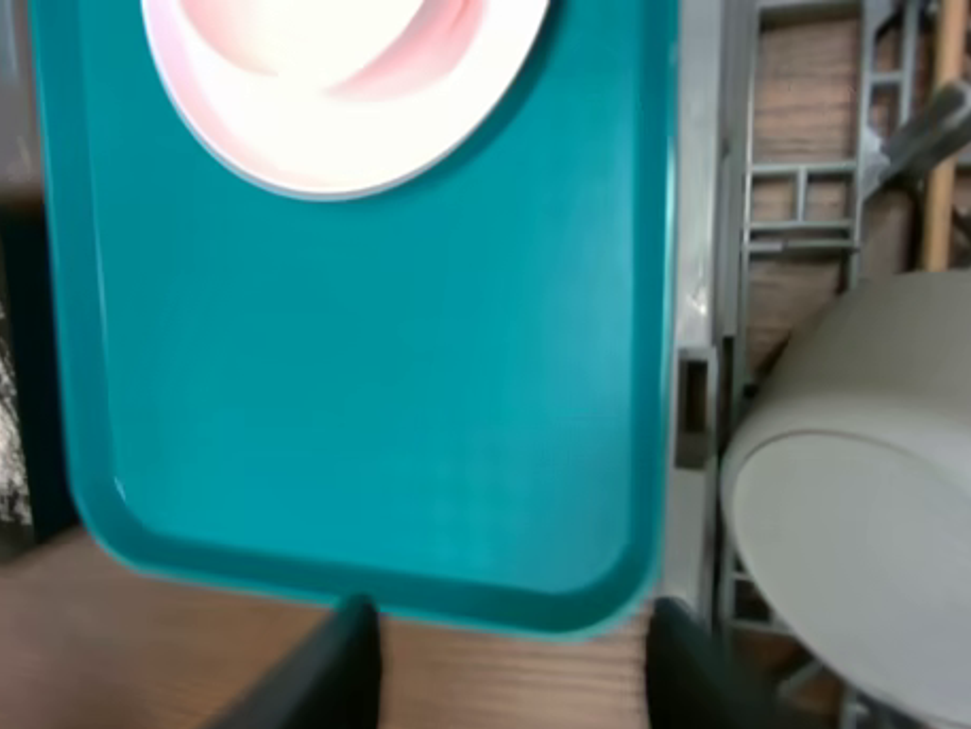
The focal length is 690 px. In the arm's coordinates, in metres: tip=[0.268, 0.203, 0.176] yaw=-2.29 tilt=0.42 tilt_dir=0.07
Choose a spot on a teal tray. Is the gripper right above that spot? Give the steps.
Teal tray: pixel (368, 370)
Going straight down, the gripper lands at: (653, 413)
Error right in the picture ≈ -0.125 m
Error up in the picture ≈ 0.010 m
Picture right, in the arm's axes = (cos(yaw), sin(yaw)) = (cos(-2.29), sin(-2.29)) = (-0.659, -0.752)
Picture up, in the arm's axes = (-sin(yaw), cos(yaw)) = (0.752, -0.659)
Move = error right × picture right + error up × picture up = -0.125 × (-0.659, -0.752) + 0.010 × (0.752, -0.659) = (0.090, 0.087) m
Goal = tip + move = (0.268, 0.203) + (0.090, 0.087) = (0.358, 0.290) m
Length of the move = √(0.090² + 0.087²) = 0.125 m
Lined up (within 0.02 m)? 0.125 ≥ 0.02, so no
